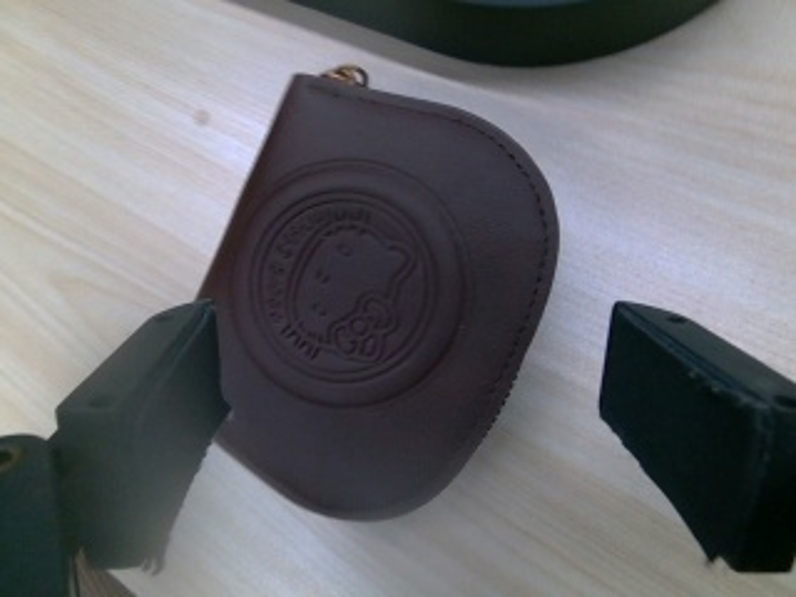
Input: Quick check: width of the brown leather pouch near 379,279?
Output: ~3.2 in
